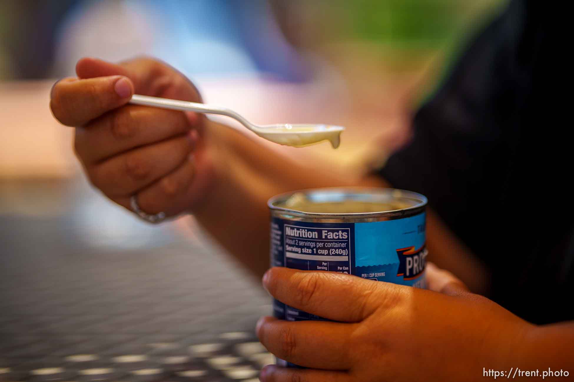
Give an estimate of the overall length of the silver ring on finger. Use a full sentence.
Answer:
In real life, the silver ring on finger is about 2.1 centimetres long.
Estimate the true distance between the silver ring on finger seen at (144, 214) and the white spoon seen at (262, 132). Use a full sentence.
Answer:
Between the silver ring on finger seen at (144, 214) and the white spoon seen at (262, 132), the distance is 10.2 centimetres.
how long is the can rim
Use a full sentence.
Answer:
From one end to the other, the can rim is roughly 7.8 centimetres.
Is the silver ring on finger farther from the camera than the white spoon seen at (262, 132), or is it the other way around? Use a full sentence.
Answer:
Of the silver ring on finger and the white spoon seen at (262, 132), the more distant from the viewpoint is the silver ring on finger.
